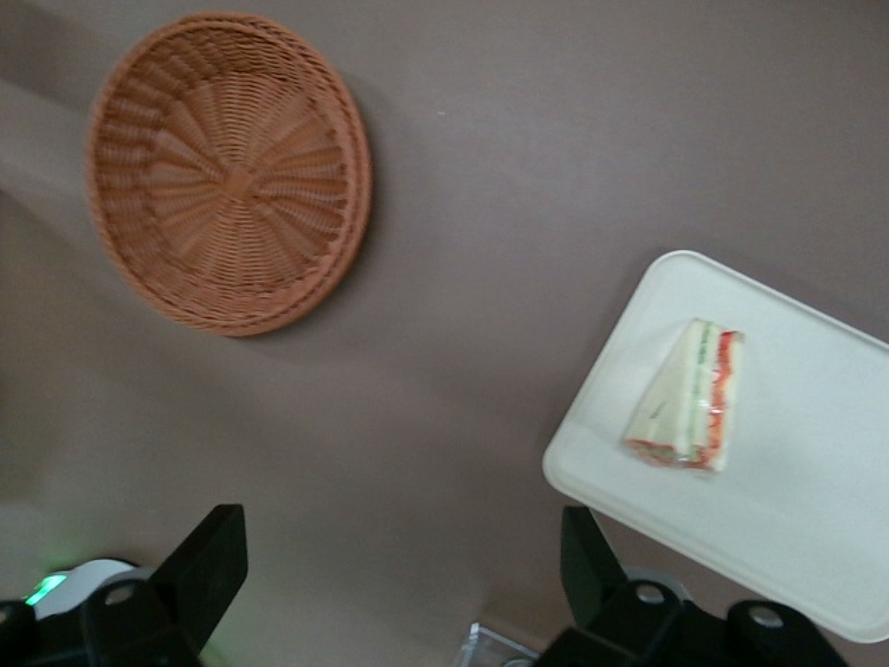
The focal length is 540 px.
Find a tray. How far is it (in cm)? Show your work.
Pixel: (792, 521)
Edges: (706, 565), (832, 318)
Size in pixels = √((832 − 706)² + (565 − 318)²) = 277 px
Actual size ≈ 26.7 cm
Depth = focal length × actual size ÷ size in pixels = 540 × 26.7 ÷ 277 = 52.1 cm
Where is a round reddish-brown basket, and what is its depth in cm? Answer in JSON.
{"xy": [229, 156], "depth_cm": 53.9}
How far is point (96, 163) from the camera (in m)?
0.523
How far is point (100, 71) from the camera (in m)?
0.562
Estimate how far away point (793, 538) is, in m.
0.523
